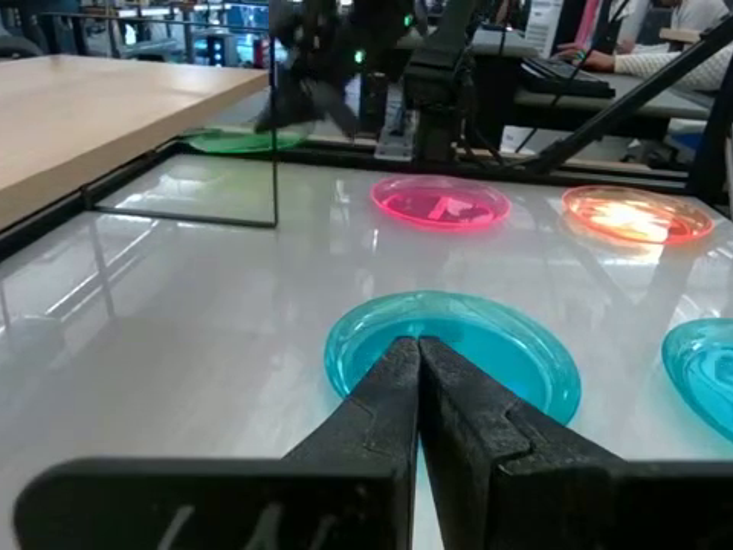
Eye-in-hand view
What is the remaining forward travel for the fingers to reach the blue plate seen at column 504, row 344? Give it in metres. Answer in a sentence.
The along-axis distance from the fingertips to the blue plate seen at column 504, row 344 works out to 0.200 m.
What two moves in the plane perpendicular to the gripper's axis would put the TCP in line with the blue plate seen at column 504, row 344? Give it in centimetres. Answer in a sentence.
The sideways and vertical offset from the gripper's axis to the blue plate seen at column 504, row 344 is 7.9 cm right and 9.8 cm down.
